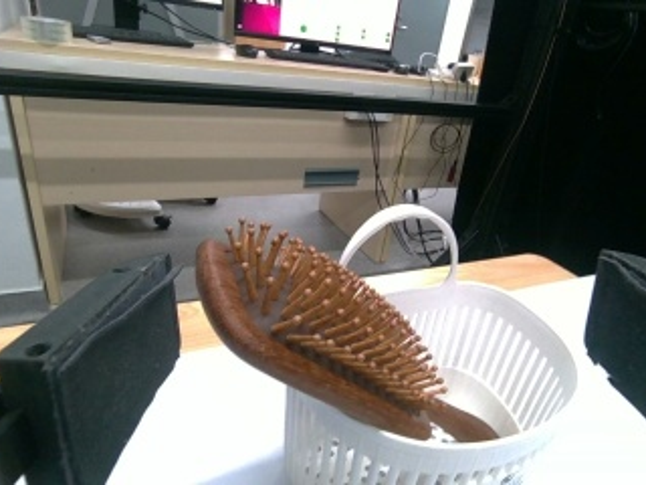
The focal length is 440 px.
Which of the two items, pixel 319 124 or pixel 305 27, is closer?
pixel 319 124

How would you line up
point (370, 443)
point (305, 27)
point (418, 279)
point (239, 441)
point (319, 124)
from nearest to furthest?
point (370, 443)
point (239, 441)
point (418, 279)
point (319, 124)
point (305, 27)

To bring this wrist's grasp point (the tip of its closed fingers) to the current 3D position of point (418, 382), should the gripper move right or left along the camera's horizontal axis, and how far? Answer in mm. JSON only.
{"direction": "right", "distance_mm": 29}

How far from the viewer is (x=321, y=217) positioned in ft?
7.001

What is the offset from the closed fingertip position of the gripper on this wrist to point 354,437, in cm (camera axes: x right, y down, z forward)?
(0.1, 7.5, 7.2)

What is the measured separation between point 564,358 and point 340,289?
0.152m

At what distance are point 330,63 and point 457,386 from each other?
54.57 inches

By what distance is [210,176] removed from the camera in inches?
54.67

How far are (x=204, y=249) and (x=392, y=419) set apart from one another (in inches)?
4.06

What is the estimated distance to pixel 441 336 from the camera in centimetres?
29.8

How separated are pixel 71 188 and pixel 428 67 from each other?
1.323m

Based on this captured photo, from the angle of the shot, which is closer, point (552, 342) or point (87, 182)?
point (552, 342)

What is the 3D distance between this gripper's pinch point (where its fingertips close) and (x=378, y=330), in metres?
0.073

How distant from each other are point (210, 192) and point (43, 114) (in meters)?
0.487

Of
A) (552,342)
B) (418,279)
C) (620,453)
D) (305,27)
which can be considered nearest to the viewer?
(552,342)

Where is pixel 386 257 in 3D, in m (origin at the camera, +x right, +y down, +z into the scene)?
(0.266, 0.063, 1.821)

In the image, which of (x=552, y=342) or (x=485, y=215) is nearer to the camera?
(x=552, y=342)

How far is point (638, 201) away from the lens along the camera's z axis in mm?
1247

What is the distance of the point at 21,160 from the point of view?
3.755ft

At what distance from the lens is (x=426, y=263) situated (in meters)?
1.828

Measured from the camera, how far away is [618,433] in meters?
0.321

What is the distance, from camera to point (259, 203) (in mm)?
2188

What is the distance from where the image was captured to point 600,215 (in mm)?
1349

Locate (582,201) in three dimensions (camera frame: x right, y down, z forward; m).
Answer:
(0.847, -0.135, 1.399)

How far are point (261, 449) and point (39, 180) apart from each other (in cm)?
120.8

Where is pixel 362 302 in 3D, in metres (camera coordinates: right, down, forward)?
(0.016, 0.024, 0.178)

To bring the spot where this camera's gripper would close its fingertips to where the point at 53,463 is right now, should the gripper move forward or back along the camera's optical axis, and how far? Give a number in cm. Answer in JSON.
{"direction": "back", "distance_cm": 5.3}
